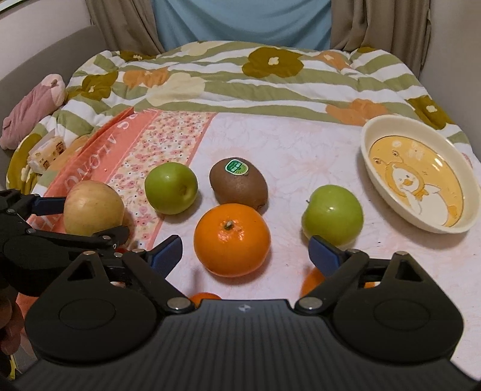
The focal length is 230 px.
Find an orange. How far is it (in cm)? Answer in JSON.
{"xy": [231, 236], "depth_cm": 16.0}
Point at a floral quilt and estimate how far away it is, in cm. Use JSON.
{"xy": [219, 76], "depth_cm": 81.9}
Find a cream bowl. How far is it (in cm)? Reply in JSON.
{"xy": [416, 170], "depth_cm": 23.7}
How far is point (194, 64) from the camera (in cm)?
93.1
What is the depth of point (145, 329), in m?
0.043
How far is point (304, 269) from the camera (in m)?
0.182
